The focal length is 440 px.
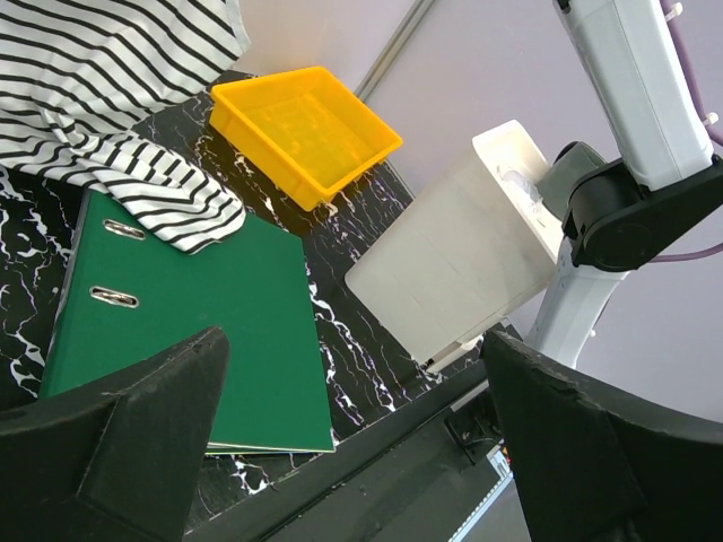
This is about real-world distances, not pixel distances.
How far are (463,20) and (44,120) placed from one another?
0.831m

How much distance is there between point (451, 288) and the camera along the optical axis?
59.6 cm

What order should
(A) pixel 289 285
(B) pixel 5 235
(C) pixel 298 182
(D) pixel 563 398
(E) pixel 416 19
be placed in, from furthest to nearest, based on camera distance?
(E) pixel 416 19
(C) pixel 298 182
(A) pixel 289 285
(B) pixel 5 235
(D) pixel 563 398

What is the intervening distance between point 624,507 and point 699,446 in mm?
23

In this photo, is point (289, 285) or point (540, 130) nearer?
point (289, 285)

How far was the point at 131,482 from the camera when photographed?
83 mm

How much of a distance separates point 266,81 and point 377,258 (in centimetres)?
40.5

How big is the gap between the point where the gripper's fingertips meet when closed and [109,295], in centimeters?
31.7

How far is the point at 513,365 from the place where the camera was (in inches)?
4.80

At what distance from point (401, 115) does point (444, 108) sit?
11.8 centimetres

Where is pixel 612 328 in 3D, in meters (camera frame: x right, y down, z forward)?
(0.489, 0.104, 0.855)

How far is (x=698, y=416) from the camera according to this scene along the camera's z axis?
790mm

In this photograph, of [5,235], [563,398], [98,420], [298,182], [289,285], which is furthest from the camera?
[298,182]

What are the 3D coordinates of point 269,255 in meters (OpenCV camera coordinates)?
(-0.124, -0.026, 0.582)

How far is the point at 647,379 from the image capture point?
32.80 inches

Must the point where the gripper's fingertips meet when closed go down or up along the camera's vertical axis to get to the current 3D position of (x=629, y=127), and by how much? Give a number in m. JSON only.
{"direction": "up", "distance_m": 0.137}

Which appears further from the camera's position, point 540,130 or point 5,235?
point 540,130

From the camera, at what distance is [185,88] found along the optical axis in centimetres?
43.6

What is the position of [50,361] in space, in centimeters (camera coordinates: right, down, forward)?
(-23.7, 6.6, 33.0)

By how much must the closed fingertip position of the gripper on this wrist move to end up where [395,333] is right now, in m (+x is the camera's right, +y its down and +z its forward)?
(0.052, 0.070, 0.521)

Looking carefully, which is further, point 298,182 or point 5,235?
point 298,182

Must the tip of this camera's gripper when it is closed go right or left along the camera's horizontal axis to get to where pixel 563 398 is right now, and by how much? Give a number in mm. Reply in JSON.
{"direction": "right", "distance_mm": 45}

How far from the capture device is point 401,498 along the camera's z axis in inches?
19.86

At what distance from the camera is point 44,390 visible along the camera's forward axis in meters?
0.316

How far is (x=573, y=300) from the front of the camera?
1.515ft

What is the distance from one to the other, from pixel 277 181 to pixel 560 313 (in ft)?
1.530

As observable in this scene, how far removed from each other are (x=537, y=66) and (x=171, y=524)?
970 mm
